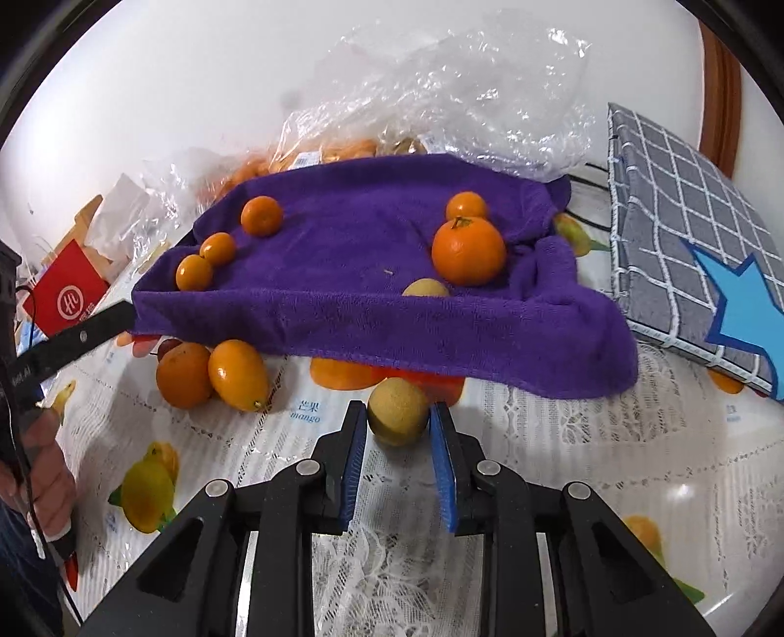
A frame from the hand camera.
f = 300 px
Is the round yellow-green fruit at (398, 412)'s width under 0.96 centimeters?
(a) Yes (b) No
b
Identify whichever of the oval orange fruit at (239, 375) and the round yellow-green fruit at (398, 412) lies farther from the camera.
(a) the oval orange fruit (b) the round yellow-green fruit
a
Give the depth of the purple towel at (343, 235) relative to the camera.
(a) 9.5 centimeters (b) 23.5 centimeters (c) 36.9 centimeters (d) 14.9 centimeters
b
